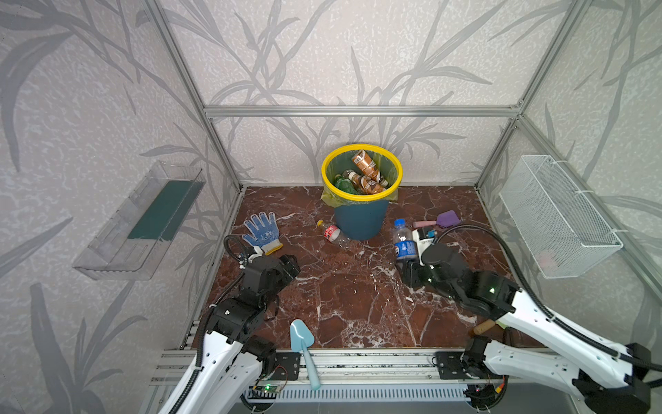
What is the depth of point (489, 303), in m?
0.47
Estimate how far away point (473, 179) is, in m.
1.28
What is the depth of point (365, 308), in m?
0.87
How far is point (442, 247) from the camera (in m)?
0.53
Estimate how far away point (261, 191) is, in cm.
122.4
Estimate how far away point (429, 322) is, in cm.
83.5
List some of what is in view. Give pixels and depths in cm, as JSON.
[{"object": "purple pink toy scoop", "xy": [447, 218], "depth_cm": 110.6}]
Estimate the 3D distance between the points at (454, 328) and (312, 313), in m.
0.47
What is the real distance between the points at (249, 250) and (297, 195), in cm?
57.2
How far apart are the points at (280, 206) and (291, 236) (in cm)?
18.2
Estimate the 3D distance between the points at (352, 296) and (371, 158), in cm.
50.3
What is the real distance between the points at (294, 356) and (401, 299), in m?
0.39
